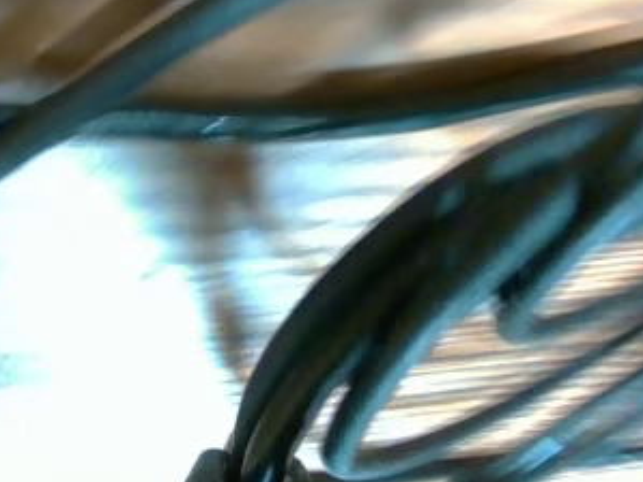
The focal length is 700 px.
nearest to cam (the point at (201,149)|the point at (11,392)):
the point at (201,149)
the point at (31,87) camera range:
3 inches
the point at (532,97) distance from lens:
4 inches
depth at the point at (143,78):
3 inches
